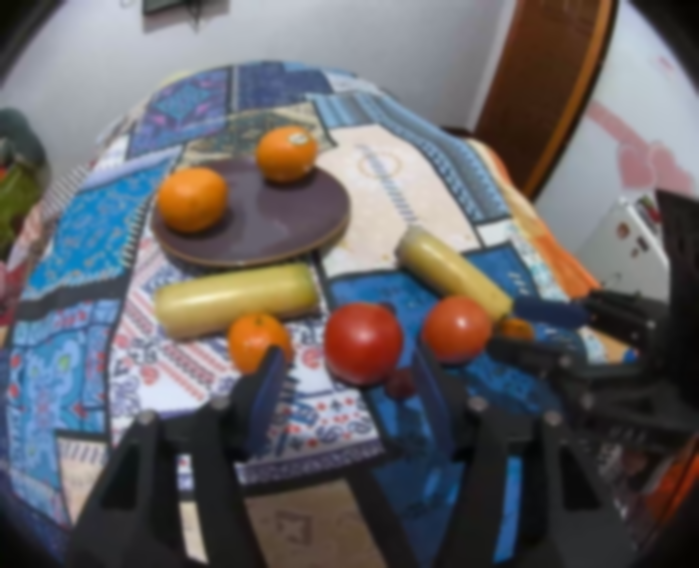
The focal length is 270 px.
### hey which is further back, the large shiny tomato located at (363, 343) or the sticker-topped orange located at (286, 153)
The sticker-topped orange

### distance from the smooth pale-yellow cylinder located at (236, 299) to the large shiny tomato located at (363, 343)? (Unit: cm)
8.0 cm

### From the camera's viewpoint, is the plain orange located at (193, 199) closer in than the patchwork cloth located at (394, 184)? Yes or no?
Yes

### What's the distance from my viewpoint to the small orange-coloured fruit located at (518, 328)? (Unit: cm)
17.6 cm

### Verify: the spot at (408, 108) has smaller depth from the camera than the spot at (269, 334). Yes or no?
No

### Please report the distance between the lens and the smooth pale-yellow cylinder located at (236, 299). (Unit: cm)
15.1 cm

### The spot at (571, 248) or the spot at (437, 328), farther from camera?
The spot at (571, 248)

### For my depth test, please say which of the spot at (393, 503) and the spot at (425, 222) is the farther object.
The spot at (425, 222)

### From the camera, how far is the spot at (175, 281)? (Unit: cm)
17.7 cm

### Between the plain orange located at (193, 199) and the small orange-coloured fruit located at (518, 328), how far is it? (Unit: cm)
27.3 cm

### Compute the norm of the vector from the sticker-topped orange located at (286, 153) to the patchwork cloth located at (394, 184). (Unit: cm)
12.3 cm

